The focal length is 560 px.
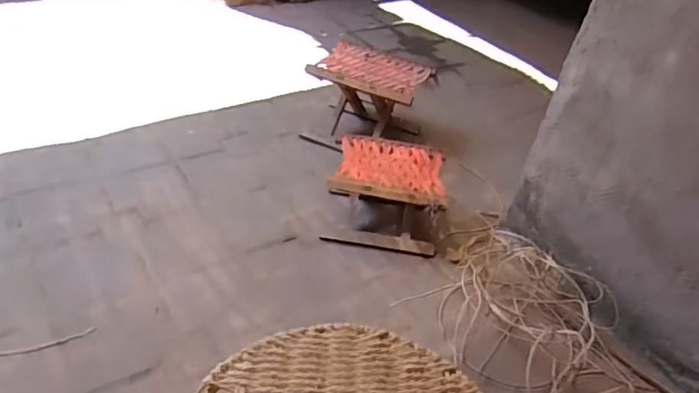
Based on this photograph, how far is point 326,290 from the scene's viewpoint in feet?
4.10

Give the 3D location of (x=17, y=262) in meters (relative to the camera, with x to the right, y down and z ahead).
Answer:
(-0.720, 0.142, 1.181)

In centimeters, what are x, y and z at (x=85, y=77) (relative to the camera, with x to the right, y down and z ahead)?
(-94.7, -42.8, 198.4)

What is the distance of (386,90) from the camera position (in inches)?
62.69

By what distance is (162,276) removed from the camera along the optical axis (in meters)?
1.21

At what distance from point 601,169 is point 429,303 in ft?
1.56

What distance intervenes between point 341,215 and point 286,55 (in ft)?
3.40

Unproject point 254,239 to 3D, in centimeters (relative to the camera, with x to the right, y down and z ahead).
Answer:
(-23.4, 10.6, 136.7)

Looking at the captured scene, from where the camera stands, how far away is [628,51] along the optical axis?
1.11 metres

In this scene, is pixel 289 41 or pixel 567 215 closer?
pixel 567 215

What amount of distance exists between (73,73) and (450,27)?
5.592 feet

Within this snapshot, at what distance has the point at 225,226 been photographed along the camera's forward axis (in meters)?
1.39

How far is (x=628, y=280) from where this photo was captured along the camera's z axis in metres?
1.26

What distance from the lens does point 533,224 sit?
141.9 centimetres

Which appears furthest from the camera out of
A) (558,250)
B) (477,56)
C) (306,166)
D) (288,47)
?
(477,56)

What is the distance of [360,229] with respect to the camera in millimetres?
1454

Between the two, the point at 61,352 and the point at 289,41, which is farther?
the point at 289,41

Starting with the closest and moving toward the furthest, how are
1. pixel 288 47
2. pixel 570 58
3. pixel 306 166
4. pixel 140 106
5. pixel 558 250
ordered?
pixel 570 58 → pixel 558 250 → pixel 306 166 → pixel 140 106 → pixel 288 47

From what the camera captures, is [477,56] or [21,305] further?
[477,56]

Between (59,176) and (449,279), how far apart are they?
1.10 m

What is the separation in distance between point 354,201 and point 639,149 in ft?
2.11

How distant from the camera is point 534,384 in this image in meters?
1.14

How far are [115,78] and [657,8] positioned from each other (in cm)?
169.4
